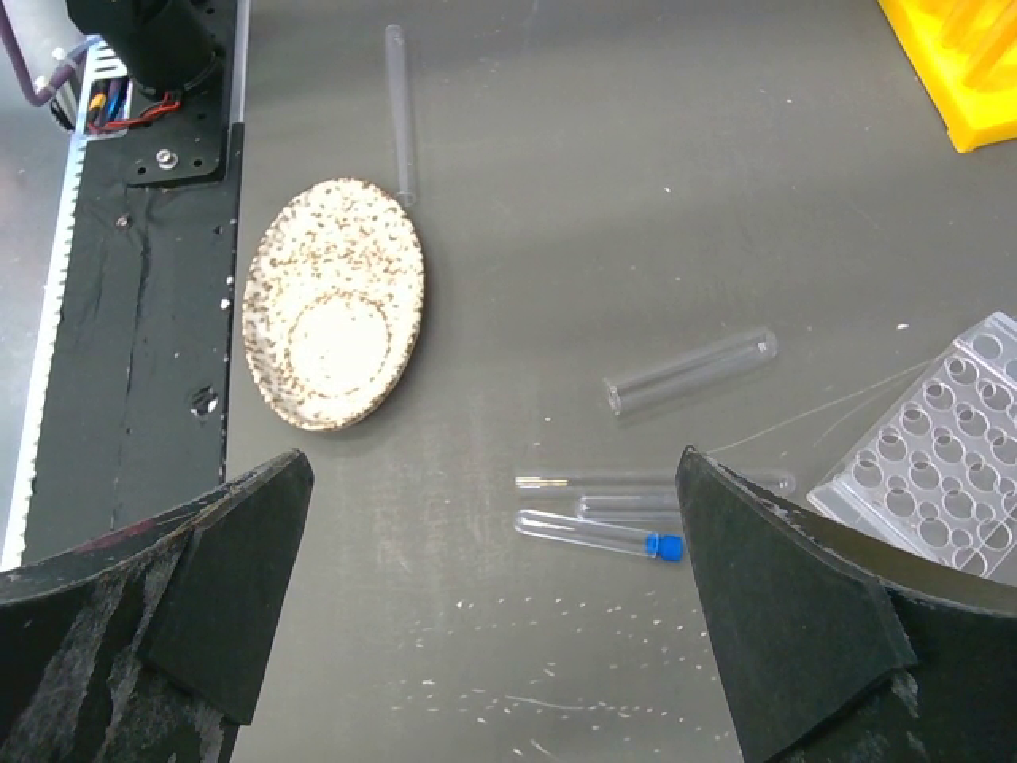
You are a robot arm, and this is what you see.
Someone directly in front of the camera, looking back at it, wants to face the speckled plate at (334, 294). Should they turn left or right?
Right
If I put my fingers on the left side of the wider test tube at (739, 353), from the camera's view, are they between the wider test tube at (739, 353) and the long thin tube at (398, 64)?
Yes
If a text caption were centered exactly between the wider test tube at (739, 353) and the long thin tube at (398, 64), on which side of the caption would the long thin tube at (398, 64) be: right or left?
Left
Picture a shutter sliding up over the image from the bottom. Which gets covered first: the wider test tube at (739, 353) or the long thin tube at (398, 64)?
The wider test tube
